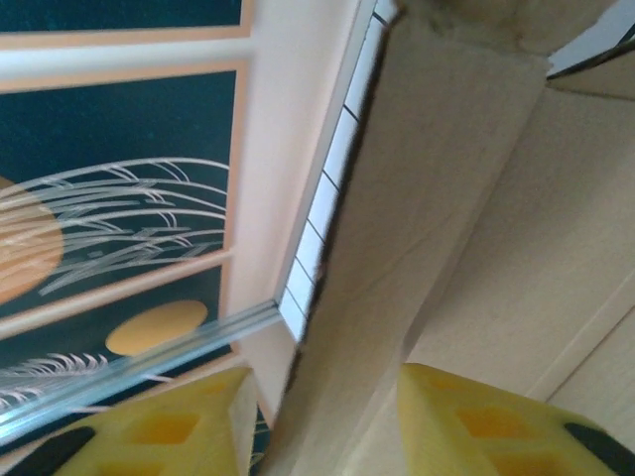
So which is further, the spot at pixel (76,206) or the spot at pixel (127,369)? -> the spot at pixel (127,369)
Can you tell how far the spot at pixel (15,132) is from the camera? -> 32 cm
Would you say the spot at pixel (42,63) or the spot at pixel (158,389) is farther from the camera? -> the spot at pixel (158,389)
